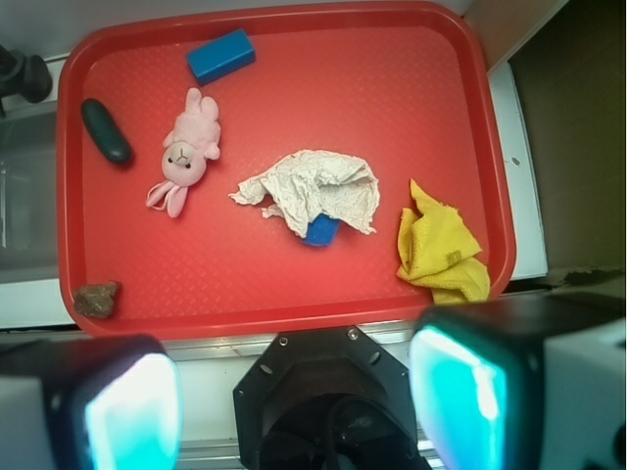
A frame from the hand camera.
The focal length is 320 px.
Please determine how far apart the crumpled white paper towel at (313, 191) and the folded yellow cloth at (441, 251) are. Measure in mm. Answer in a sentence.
The distance is about 124 millimetres.

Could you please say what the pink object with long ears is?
A plush bunny toy

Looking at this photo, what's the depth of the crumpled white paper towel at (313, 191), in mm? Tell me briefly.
Roughly 276 millimetres from the viewpoint.

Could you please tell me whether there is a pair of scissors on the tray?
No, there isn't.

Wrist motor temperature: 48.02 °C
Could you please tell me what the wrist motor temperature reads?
The wrist motor temperature reads 48.02 °C.

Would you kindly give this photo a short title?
Assorted Items on a Red Tray

